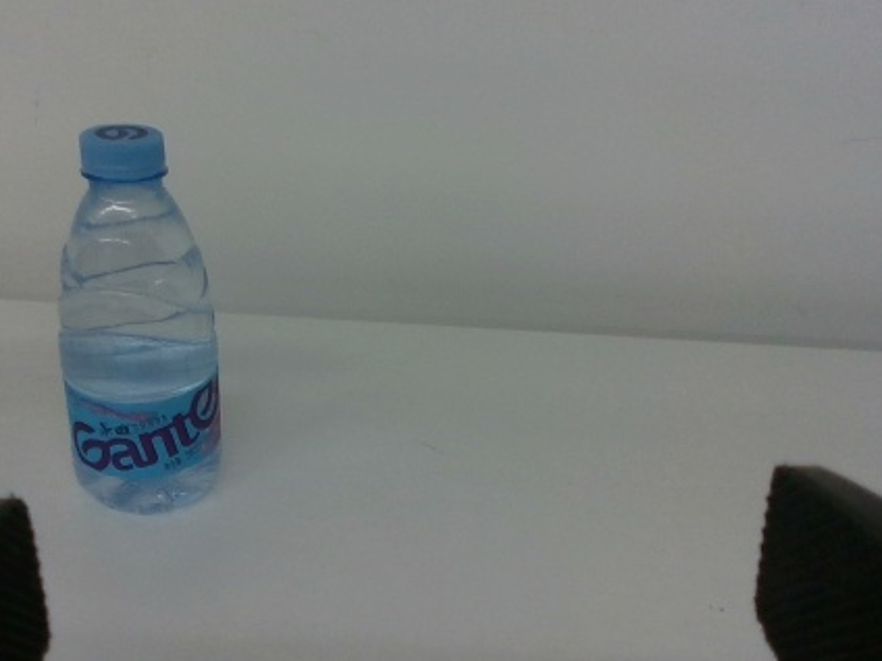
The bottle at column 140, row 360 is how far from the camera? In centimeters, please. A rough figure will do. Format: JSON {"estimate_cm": 40}
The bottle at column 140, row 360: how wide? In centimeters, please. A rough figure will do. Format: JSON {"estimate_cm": 6}
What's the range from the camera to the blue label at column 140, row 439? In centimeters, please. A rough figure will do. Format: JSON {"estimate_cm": 41}
